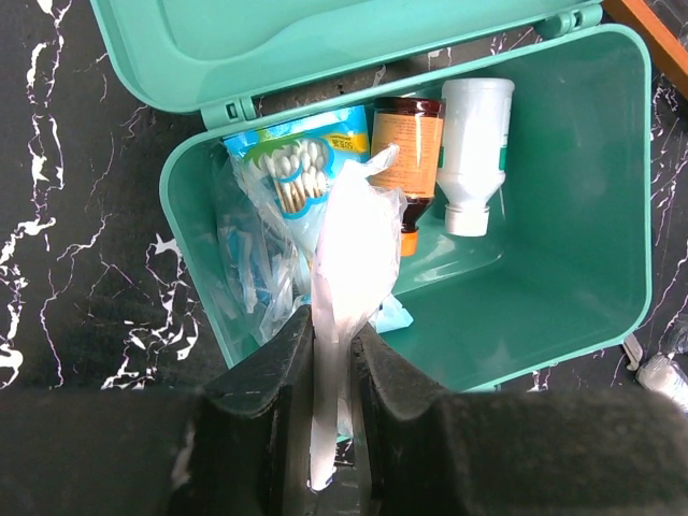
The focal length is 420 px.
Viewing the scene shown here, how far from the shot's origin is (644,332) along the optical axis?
38.9 centimetres

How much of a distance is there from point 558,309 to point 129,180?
28.2 centimetres

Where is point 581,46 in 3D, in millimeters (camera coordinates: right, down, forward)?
(111, -97, 188)

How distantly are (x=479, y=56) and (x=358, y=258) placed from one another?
0.228m

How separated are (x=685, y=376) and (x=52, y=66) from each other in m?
0.587

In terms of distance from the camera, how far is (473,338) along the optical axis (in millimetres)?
252

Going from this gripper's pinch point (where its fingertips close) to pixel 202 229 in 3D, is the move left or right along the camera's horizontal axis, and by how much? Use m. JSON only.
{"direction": "left", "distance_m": 0.062}

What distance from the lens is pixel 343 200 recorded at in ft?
0.448

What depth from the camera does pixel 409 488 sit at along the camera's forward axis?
0.156 ft

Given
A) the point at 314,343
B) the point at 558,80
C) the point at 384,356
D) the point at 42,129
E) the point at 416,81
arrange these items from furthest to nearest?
the point at 42,129
the point at 558,80
the point at 416,81
the point at 314,343
the point at 384,356

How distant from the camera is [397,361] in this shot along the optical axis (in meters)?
0.094

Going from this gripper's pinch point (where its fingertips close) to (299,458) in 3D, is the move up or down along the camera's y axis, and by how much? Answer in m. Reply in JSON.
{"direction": "down", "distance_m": 0.022}

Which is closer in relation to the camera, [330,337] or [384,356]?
[384,356]

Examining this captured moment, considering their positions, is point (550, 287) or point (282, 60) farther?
point (550, 287)

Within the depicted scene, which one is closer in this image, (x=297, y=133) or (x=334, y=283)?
(x=334, y=283)

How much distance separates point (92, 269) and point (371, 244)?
0.754ft

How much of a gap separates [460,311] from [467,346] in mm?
42

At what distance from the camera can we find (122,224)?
0.279 metres

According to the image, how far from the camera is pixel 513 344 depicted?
238 mm

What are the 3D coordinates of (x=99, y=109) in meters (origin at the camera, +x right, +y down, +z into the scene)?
(-0.145, -0.093, 0.256)

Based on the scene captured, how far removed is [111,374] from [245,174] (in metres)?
0.187

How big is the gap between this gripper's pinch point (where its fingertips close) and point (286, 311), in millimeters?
96

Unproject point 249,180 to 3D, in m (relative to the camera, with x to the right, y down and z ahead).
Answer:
(-0.050, -0.047, 0.244)

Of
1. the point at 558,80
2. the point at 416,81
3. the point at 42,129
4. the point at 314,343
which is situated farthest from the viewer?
the point at 42,129

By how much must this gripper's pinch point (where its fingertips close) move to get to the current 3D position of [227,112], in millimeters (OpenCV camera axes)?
(-38, -74, 6)

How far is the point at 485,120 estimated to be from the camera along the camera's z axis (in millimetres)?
256

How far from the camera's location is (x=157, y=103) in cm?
15.5
